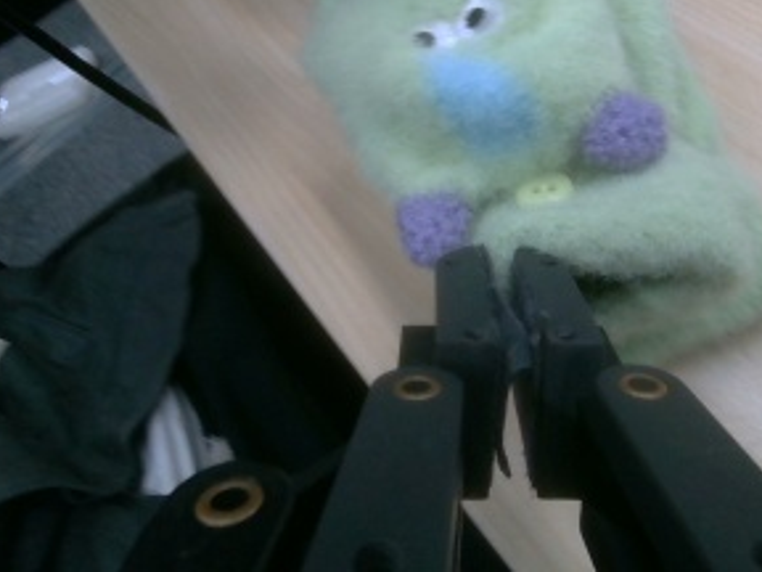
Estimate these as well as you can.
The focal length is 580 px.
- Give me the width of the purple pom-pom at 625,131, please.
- About 1.3 cm.
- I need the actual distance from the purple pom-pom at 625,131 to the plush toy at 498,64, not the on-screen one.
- About 2.4 cm.
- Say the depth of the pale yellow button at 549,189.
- About 9.9 cm.
